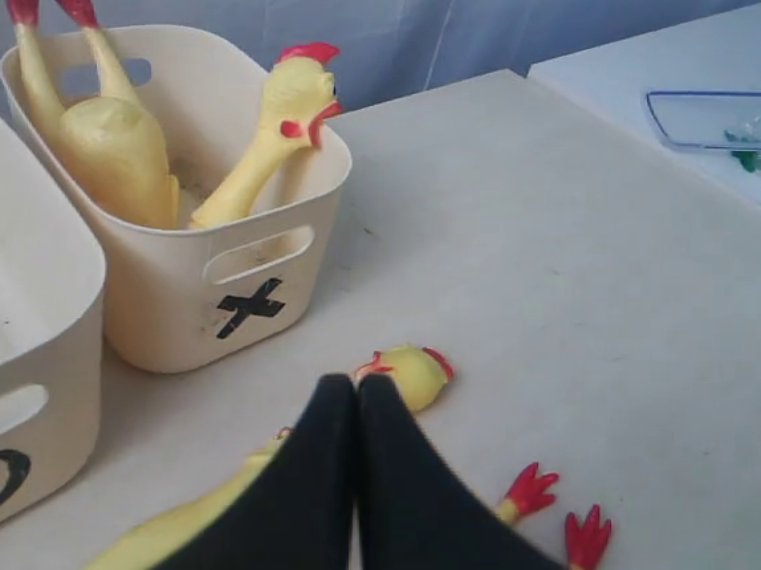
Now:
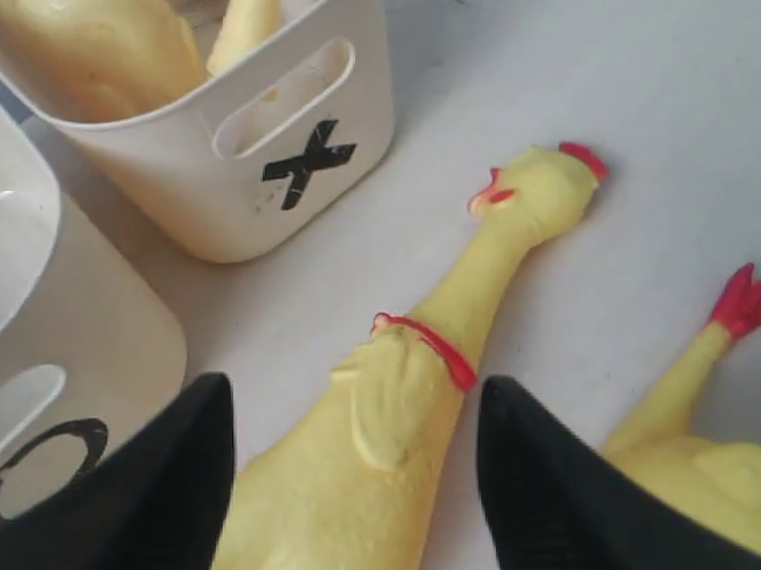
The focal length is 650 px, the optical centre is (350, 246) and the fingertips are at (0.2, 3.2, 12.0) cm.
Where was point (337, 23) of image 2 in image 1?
[311, 215]
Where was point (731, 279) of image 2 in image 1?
[522, 470]
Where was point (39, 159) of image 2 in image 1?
[90, 234]
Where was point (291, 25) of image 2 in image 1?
[286, 207]
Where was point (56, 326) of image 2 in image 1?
[66, 357]
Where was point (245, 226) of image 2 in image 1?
[186, 341]
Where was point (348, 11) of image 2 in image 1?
[319, 211]
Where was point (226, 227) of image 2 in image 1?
[172, 336]
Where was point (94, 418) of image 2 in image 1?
[28, 456]
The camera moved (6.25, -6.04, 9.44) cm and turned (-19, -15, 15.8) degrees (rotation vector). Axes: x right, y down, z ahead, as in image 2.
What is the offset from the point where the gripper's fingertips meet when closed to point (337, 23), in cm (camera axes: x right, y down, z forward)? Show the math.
Same point in image 1: (311, 215)
Lens distortion: small
Corrected for the turn = (311, 215) rotated by (19, 15, -15.8) degrees = (446, -26)
Parallax in x = 446 - 337 = 109 px
Pixels from centre = 446 - 350 = 96 px
Depth = (focal length * move right - pixels from centre * move ahead) / parallax = (650 * 6.25 - 96 * 9.44) / 109 = (4062.5 - 906.24) / 109 = 3156.26 / 109 = 29.0 cm
Right of the camera = (x - centre x) * depth / focal length = (337 - 350) * 29.0 / 650 = -0.6 cm
Down from the camera = (y - centre y) * depth / focal length = (23 - 246) * 29.0 / 650 = -9.9 cm
Offset = (right, down, depth) - fingertips = (-0.6, -9.9, 29.0) - (0.2, 3.2, 12.0) = (-0.8, -13.1, 17.0) cm
Between the fingers? no
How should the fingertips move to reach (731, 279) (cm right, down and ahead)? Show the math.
Same point in image 1: (522, 470)
Lens distortion: small
Corrected for the turn = (522, 470) rotated by (19, 15, -15.8) degrees = (739, 177)
Parallax in y = 177 - 279 = -102 px
Pixels from centre = 177 - 246 = -69 px
Depth = (focal length * move down - pixels from centre * move ahead) / parallax = (650 * (-6.04) - (-69) * 9.44) / (-102) = (-3926 - (-651.36)) / (-102) = -3274.64 / (-102) = 32.1 cm
Right of the camera ≈ 18.5 cm
Down from the camera ≈ 1.6 cm
Offset = (right, down, depth) - fingertips = (18.5, 1.6, 32.1) - (0.2, 3.2, 12.0) = (18.3, -1.6, 20.1) cm
Between the fingers? no
